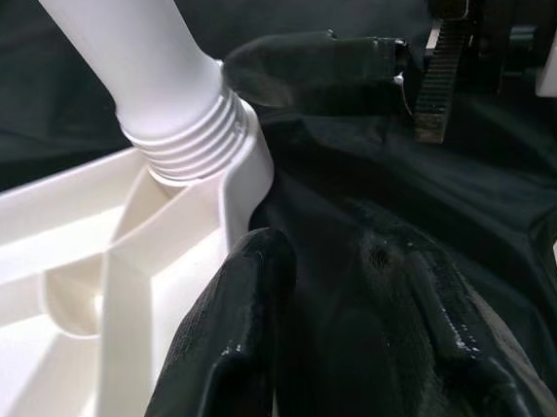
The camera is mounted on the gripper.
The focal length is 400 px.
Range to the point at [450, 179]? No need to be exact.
172 mm
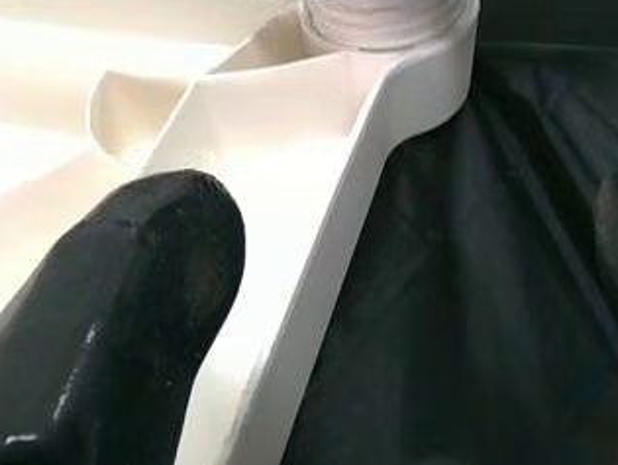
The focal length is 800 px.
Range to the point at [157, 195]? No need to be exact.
86 mm
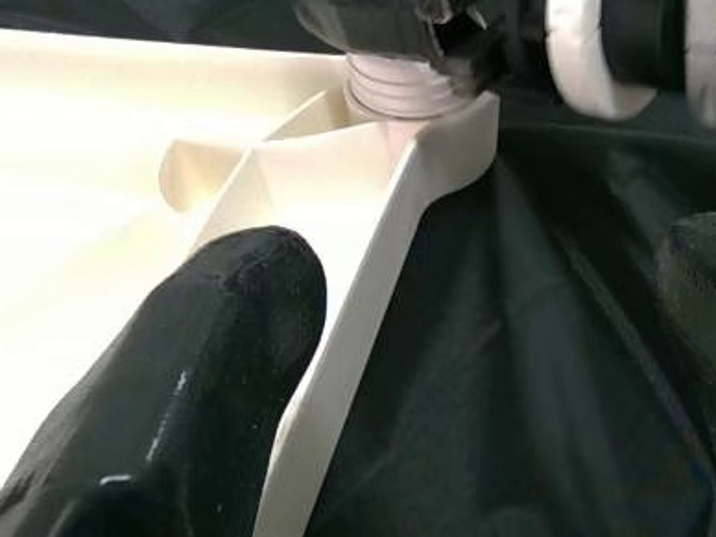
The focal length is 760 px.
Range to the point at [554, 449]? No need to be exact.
210 mm
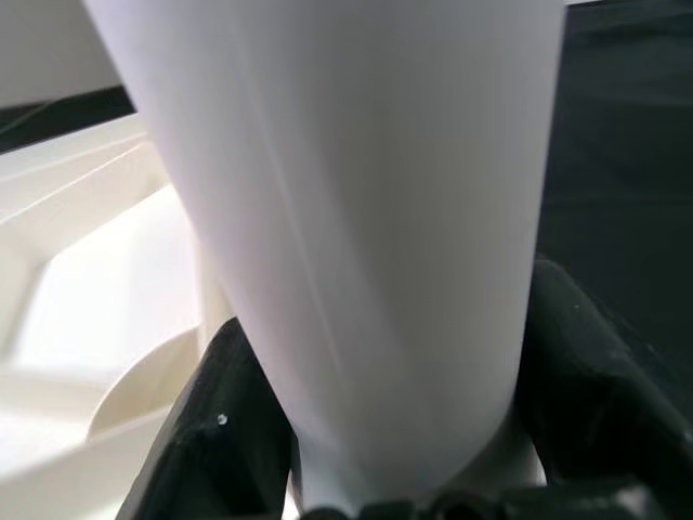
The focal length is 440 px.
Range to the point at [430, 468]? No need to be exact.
60 mm
